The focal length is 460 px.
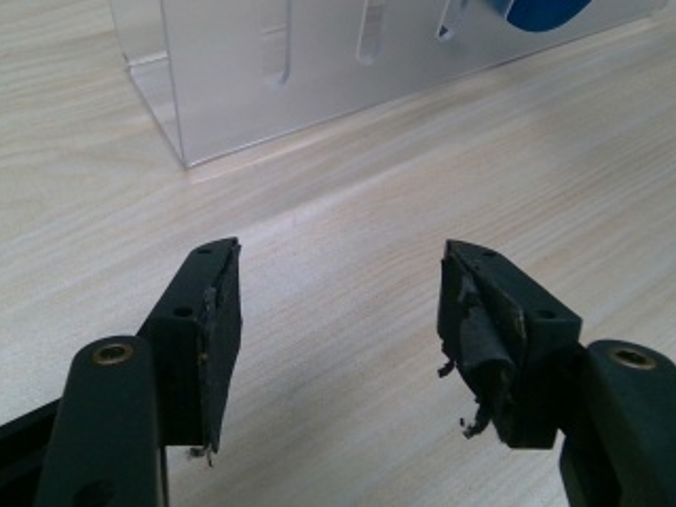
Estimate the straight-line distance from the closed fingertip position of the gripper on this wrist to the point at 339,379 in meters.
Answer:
0.036

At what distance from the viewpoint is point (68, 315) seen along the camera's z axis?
131 millimetres

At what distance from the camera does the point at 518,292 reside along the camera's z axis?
0.068 m

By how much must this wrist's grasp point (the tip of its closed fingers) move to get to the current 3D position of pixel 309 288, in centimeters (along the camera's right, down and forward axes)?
(-1.0, 0.4, 3.6)

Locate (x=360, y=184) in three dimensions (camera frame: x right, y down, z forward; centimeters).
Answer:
(0.8, -2.6, 17.7)

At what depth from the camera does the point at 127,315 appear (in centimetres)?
13.4

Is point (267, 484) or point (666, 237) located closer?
point (267, 484)

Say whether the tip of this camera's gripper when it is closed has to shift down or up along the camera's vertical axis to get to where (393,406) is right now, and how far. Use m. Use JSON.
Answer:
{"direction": "down", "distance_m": 0.037}

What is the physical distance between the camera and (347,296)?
151mm

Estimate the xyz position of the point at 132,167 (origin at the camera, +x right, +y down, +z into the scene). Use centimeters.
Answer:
(-7.6, -3.2, 16.3)

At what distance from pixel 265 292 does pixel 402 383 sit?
50mm

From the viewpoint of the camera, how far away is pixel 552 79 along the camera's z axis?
0.774 feet

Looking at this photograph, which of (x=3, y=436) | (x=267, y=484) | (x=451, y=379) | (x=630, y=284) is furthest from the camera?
(x=630, y=284)

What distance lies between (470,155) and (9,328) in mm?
178

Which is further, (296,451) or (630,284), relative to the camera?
(630,284)

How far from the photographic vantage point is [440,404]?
0.137 m

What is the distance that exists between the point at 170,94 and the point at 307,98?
6.0 centimetres

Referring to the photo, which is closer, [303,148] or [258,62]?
[258,62]

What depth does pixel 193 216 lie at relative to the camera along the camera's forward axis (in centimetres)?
15.7

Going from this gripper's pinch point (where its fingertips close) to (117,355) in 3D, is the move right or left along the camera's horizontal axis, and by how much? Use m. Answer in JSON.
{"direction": "left", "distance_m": 0.037}

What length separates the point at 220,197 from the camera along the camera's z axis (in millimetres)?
163

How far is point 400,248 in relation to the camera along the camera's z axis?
0.541 ft

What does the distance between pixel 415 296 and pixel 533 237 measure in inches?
2.24

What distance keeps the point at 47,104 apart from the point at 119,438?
168mm

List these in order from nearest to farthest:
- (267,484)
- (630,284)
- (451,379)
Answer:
(267,484) < (451,379) < (630,284)

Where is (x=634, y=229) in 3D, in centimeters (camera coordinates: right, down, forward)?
(11.7, -1.0, 18.9)

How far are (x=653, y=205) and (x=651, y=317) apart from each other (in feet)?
0.186
